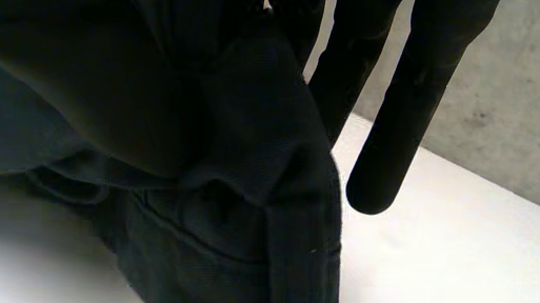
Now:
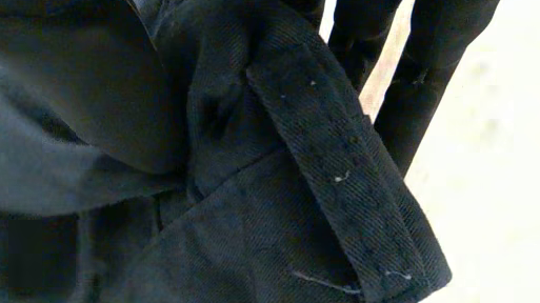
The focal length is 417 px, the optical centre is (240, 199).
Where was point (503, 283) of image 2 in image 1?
out of view
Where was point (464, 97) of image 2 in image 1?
out of view
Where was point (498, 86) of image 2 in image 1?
out of view
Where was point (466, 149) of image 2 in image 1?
out of view
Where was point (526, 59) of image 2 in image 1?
out of view
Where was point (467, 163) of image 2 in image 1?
out of view
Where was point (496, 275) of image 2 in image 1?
out of view
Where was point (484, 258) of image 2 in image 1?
out of view
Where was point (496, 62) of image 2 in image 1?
out of view
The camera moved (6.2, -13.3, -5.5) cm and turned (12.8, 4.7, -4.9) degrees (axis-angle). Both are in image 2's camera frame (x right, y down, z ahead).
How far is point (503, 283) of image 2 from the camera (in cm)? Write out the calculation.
Match in image 1: out of view, so can't triangulate
Depth ≈ 59.9 cm
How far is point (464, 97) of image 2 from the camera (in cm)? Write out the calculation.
Match in image 1: out of view, so can't triangulate
Depth ≈ 60.6 cm
